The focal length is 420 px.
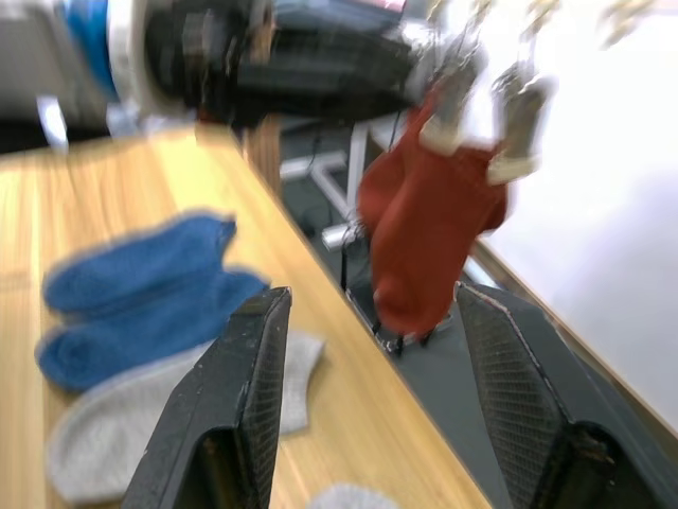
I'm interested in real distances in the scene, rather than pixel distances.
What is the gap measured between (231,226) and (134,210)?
0.132m

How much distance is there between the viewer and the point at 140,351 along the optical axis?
321 mm

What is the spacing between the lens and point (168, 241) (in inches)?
16.52

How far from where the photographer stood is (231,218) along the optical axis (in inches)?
17.59

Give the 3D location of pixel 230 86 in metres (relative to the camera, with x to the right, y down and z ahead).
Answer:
(-0.042, -0.064, 0.159)

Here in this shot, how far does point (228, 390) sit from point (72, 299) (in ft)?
1.187

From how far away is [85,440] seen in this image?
265mm

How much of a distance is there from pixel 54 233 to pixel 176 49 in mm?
380

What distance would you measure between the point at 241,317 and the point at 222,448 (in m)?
0.026

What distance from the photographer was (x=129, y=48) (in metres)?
0.147

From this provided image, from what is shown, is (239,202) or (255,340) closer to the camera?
(255,340)

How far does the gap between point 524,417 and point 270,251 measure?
1.208ft

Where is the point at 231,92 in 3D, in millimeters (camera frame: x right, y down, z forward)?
(-42, -62, 160)

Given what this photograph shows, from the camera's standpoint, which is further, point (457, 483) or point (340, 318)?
point (340, 318)

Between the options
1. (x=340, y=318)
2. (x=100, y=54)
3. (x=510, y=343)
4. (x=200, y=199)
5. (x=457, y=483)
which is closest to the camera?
(x=510, y=343)

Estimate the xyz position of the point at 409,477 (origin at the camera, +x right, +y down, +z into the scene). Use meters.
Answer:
(0.044, 0.143, 0.261)

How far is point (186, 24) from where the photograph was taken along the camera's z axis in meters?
0.150

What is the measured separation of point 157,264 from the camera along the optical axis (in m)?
0.397

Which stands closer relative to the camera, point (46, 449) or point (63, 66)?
point (63, 66)

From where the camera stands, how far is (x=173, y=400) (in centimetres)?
6.4

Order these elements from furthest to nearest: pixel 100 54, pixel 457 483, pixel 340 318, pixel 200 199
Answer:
pixel 200 199, pixel 340 318, pixel 457 483, pixel 100 54

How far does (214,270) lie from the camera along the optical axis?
39.1 centimetres

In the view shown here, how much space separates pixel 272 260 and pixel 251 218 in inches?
2.81
